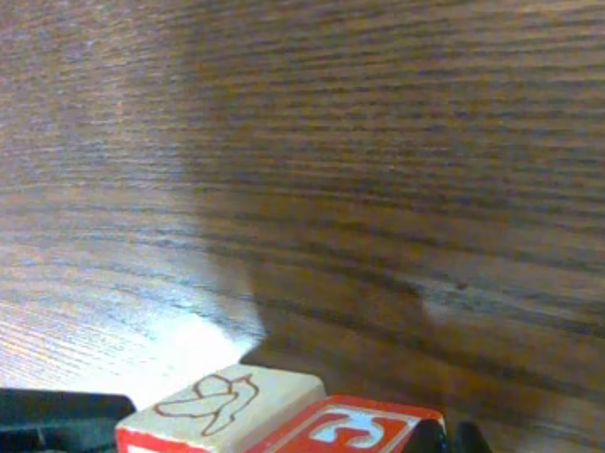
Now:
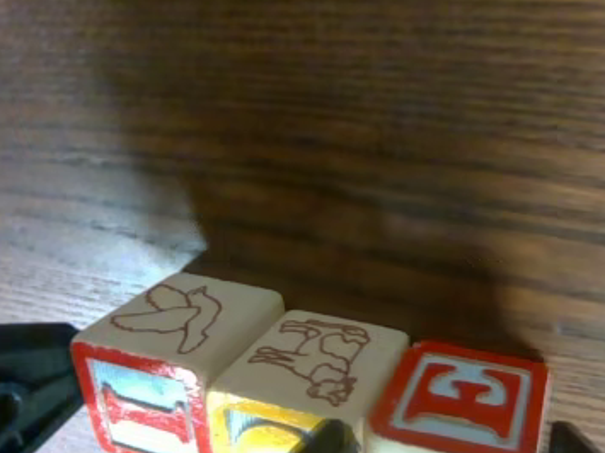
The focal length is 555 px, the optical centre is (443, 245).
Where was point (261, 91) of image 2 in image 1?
[315, 178]
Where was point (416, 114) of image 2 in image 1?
[459, 201]
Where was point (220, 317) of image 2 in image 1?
[253, 401]
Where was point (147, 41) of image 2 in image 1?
[223, 134]
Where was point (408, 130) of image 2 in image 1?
[450, 217]
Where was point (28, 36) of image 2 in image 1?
[135, 132]
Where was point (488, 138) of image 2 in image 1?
[532, 226]
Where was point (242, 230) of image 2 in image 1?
[295, 315]
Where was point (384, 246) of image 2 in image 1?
[427, 338]
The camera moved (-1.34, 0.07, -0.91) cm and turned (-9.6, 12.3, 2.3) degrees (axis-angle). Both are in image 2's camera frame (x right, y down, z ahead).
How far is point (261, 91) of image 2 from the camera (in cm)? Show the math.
In image 1: (315, 178)
Lens distortion: small
Corrected for the turn = (315, 178) rotated by (9.6, -12.3, -2.3) degrees = (168, 79)
Parallax in x = 168 − 261 = -93 px
Pixels from centre = 168 − 443 = -275 px
Depth = (focal length × move right − pixels from centre × move ahead) / parallax = (555 × (-1.34) − (-275) × (-0.91)) / (-93) = (-743.7 − 250.25) / (-93) = -993.95 / (-93) = 10.7 cm
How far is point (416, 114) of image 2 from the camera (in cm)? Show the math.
In image 1: (459, 201)
Lens distortion: small
Corrected for the turn = (459, 201) rotated by (9.6, -12.3, -2.3) degrees = (333, 105)
Parallax in x = 333 − 416 = -83 px
Pixels from centre = 333 − 443 = -110 px
Depth = (focal length × move right − pixels from centre × move ahead) / parallax = (555 × (-1.34) − (-110) × (-0.91)) / (-83) = (-743.7 − 100.1) / (-83) = -843.8 / (-83) = 10.2 cm
